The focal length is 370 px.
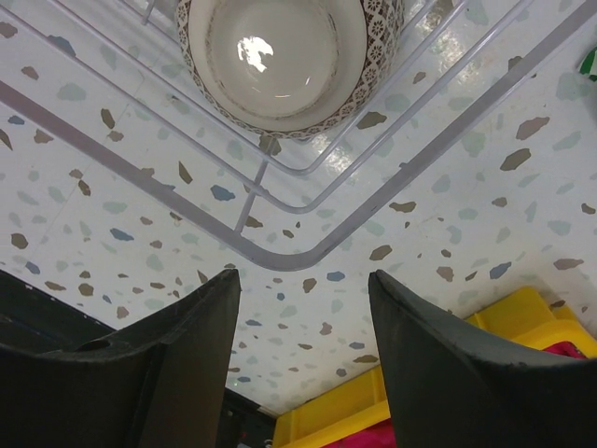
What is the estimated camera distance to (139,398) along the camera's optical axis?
6.1 centimetres

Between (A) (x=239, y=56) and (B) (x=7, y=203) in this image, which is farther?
(B) (x=7, y=203)

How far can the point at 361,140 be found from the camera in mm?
249

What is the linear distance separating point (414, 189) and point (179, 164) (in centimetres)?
17.3

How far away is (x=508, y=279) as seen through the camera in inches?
12.40

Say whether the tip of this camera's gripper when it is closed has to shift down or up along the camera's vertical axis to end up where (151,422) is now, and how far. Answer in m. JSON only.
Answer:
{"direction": "down", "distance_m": 0.017}

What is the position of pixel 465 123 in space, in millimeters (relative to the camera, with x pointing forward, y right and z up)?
(125, 55, 36)

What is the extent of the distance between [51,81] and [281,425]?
429mm

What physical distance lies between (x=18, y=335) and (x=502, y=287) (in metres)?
0.496

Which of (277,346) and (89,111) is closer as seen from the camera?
(89,111)

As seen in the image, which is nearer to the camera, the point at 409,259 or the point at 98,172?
the point at 98,172

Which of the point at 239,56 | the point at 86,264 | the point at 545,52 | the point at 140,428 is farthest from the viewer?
the point at 86,264

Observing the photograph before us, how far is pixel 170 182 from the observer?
0.278 metres

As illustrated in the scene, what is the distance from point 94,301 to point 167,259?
105 millimetres

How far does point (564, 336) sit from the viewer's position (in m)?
0.263

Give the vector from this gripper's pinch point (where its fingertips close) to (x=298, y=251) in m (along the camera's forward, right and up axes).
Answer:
(0.161, -0.005, 0.000)

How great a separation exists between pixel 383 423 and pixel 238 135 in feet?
0.958

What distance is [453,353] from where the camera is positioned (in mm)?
64

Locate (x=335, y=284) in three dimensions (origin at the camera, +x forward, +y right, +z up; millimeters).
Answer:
(330, 26, -49)

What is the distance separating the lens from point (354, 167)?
10.15 inches

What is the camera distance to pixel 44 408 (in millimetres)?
44

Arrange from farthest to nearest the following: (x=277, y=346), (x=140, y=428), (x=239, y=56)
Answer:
(x=277, y=346) > (x=239, y=56) > (x=140, y=428)

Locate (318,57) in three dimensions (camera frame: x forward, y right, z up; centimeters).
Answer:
(14.3, 0.5, 6.8)

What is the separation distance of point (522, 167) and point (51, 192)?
1.167 ft

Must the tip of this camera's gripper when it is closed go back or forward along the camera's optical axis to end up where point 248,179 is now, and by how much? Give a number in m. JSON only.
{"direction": "forward", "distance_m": 0.119}

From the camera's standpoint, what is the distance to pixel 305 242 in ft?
0.997

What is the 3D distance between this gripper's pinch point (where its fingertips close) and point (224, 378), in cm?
5.0
